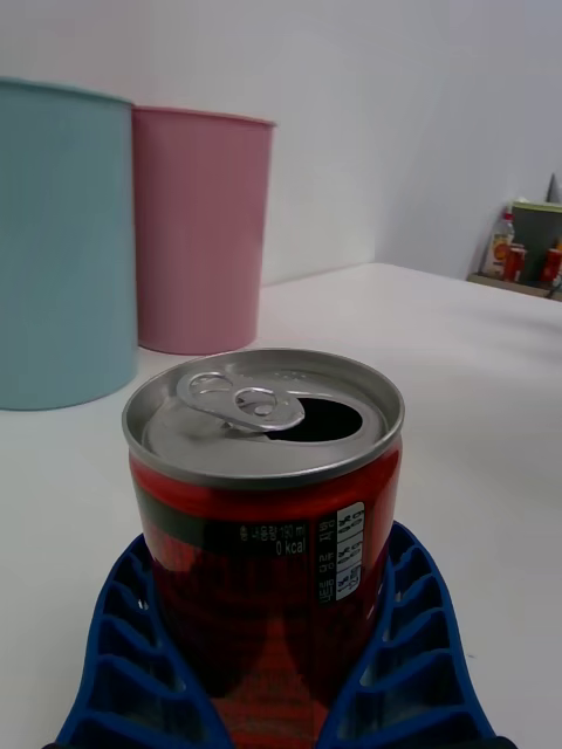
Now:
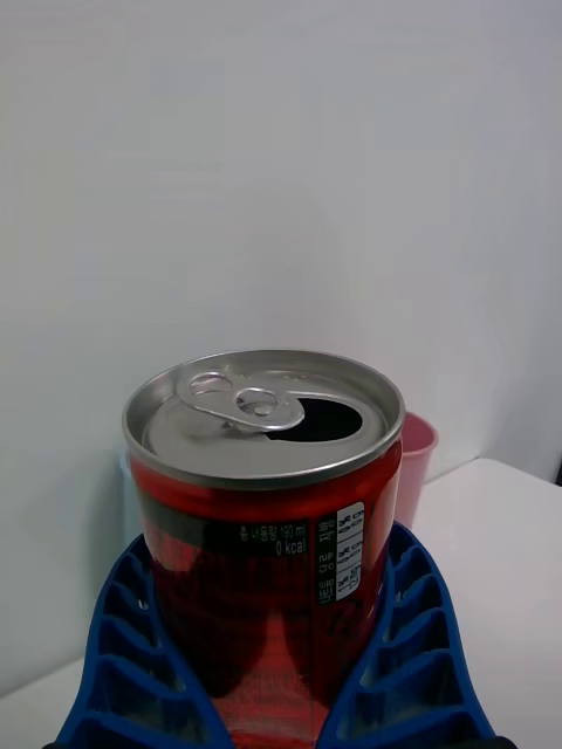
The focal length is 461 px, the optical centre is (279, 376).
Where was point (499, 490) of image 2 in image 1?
[386, 277]
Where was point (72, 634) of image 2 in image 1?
out of view
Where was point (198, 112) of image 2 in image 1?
out of view
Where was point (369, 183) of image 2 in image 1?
out of view
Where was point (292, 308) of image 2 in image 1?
out of view
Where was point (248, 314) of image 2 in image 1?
out of view
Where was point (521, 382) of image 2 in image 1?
[412, 184]
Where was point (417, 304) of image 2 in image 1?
[275, 39]
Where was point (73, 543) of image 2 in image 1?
out of view
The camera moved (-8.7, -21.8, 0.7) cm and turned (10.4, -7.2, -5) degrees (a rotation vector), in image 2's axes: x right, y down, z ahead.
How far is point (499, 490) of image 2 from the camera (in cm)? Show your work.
In image 1: (386, 277)
Lens distortion: small
Corrected for the turn = (386, 277) rotated by (-10.4, 7.2, 5) degrees = (451, 372)
Shift in y = 372 - 490 = -118 px
Pixels from centre = 372 - 376 = -4 px
Depth = (focal length * move down - pixels from centre * move ahead) / shift = (461 * (-21.8) - (-4) * 0.7) / (-118) = (-10049.8 - (-2.8)) / (-118) = -10047 / (-118) = 85.1 cm
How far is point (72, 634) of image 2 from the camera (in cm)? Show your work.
In image 1: out of view, so can't triangulate
Depth by eye ≈ 42.0 cm
